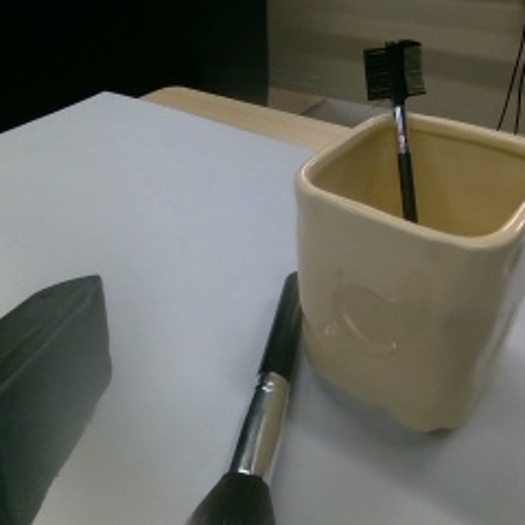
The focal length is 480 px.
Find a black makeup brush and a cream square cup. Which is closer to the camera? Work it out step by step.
Black makeup brush: at (390, 60), depth ≈ 20.1 cm
Cream square cup: at (414, 287), depth ≈ 15.6 cm
Compare the depths: 15.6 < 20.1
Answer: cream square cup
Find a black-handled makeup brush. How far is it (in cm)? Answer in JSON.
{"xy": [237, 504], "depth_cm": 16.7}
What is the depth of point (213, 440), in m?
0.214
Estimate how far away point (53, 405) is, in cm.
7.1
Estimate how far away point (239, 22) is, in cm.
121.3
